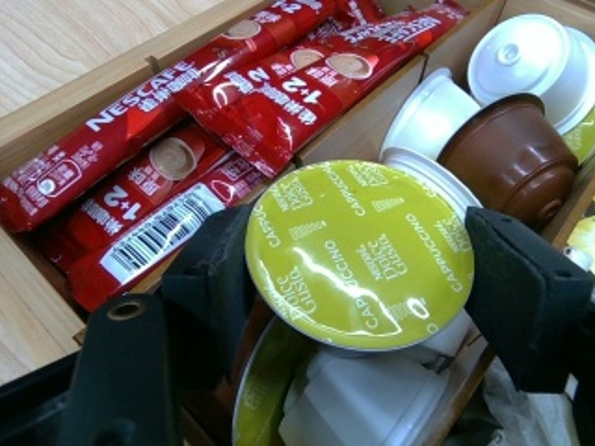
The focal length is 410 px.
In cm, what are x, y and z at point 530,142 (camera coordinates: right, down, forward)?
(7.8, -2.7, 12.9)

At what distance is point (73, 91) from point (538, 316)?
144 mm

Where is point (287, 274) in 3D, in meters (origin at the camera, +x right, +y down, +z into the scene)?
(-0.002, 0.010, 0.077)

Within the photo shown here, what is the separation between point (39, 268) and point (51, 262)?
0.034 m

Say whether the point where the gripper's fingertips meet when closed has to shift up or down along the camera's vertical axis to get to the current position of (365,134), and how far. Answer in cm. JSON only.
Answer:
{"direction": "up", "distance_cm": 3.8}

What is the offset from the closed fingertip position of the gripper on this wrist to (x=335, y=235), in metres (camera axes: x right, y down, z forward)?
(-0.009, -0.004, -0.030)

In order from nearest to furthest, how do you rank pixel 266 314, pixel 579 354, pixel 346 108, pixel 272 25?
pixel 579 354, pixel 266 314, pixel 346 108, pixel 272 25

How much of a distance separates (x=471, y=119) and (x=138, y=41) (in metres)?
0.226

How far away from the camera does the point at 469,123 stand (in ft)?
0.445

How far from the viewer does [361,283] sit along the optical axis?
0.248 feet

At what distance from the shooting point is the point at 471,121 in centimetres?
13.5

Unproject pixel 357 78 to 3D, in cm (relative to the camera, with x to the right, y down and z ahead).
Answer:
(2.0, -4.7, 13.1)

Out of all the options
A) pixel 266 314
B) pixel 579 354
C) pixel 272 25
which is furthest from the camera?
pixel 272 25

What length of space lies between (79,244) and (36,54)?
192mm

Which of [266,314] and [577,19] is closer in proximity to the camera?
[266,314]

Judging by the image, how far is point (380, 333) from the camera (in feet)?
0.231

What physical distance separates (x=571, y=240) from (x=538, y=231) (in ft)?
0.037

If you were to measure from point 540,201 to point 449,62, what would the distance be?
6.8 cm

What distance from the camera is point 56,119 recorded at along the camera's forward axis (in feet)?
0.422

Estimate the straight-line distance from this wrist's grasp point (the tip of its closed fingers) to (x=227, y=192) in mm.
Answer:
39

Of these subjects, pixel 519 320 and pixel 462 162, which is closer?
pixel 519 320

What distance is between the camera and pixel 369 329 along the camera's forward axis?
7.1 cm

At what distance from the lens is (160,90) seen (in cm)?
13.2

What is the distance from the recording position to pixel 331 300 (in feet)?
0.242

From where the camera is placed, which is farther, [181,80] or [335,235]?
[181,80]

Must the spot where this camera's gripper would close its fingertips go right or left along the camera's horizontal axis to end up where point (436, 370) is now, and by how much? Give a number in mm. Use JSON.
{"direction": "right", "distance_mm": 22}

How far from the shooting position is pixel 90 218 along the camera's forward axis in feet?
0.456
